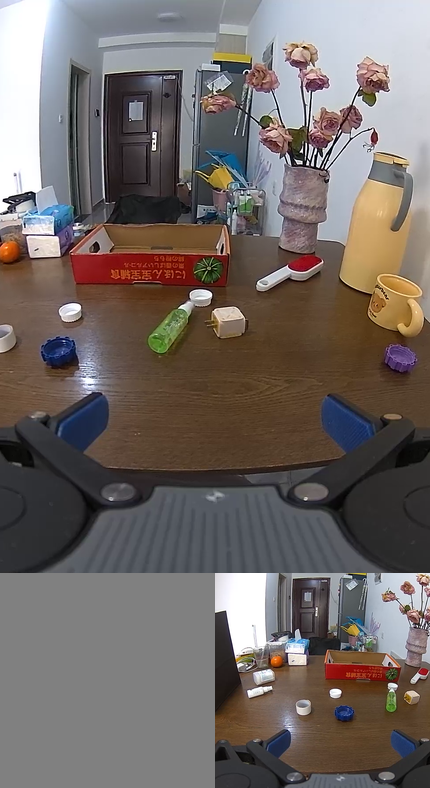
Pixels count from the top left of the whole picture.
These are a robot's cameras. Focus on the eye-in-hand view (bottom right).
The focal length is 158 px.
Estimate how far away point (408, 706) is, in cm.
50.5
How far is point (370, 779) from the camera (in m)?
0.057
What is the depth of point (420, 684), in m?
0.670
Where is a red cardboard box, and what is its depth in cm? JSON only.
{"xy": [360, 673], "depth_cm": 64.9}
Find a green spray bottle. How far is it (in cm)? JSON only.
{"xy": [391, 700], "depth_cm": 48.4}
